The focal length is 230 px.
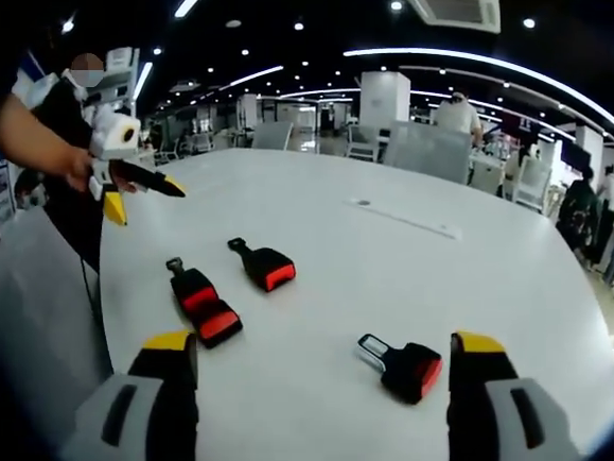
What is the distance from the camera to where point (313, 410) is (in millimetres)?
144

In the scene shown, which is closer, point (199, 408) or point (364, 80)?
point (199, 408)

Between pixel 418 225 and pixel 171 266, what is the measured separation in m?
0.49

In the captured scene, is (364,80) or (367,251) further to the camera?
(364,80)

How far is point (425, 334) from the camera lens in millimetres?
211

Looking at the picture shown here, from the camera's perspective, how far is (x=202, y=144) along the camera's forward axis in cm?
502.3

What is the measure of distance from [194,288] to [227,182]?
612 millimetres

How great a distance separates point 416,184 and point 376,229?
17.67 inches

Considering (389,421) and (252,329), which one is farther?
(252,329)

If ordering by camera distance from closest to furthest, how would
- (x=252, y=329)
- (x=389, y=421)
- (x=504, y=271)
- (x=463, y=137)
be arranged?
(x=389, y=421) < (x=252, y=329) < (x=504, y=271) < (x=463, y=137)

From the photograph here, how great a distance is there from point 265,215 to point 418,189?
20.20 inches

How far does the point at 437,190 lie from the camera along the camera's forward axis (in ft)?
2.29

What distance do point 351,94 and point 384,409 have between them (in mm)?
6685

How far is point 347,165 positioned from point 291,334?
35.17 inches

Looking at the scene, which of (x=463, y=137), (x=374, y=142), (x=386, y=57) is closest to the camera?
(x=463, y=137)

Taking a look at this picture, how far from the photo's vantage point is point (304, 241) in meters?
0.40

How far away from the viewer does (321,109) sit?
5899 mm

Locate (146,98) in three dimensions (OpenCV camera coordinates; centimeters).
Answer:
(-456.5, -379.4, 432.2)

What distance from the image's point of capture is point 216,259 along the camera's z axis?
0.34 metres

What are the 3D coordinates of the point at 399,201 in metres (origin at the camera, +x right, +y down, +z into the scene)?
(0.249, -0.081, 0.570)

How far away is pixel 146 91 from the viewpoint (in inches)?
160.14

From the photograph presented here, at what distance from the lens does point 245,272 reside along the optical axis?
0.32m

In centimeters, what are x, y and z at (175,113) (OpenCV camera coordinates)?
(-376.3, -337.3, 497.2)
